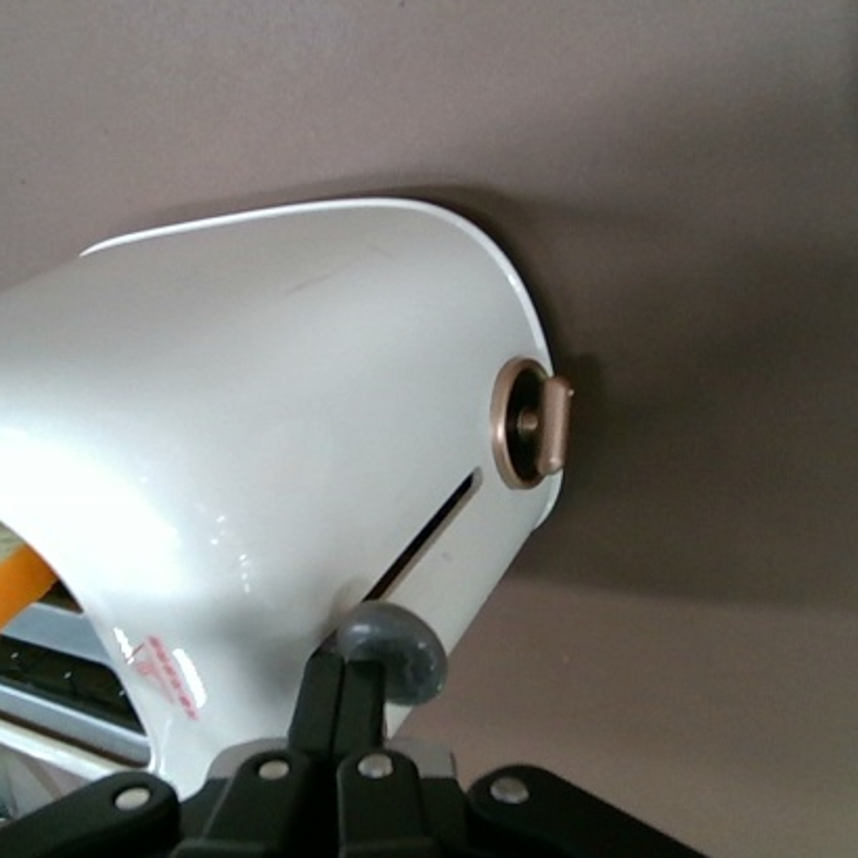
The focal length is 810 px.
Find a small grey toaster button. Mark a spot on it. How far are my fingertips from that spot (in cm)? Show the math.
Where the fingertips would meet: at (354, 697), depth ≈ 15.5 cm
Small grey toaster button: at (396, 653), depth ≈ 15.4 cm
Forward = object depth − fingertip depth = 15.4 − 15.5 = -0.1 cm
Right of the fingertips ≈ 0.8 cm
Down from the fingertips ≈ -0.9 cm
Total distance = √(forward² + right² + down²) = √((-0.1)² + 0.8² + (-0.9)²) = 1.2 cm
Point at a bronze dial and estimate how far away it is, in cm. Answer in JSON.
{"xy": [530, 427], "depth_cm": 24.0}
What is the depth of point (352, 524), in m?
0.179
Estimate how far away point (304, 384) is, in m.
0.184
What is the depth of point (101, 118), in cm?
32.7
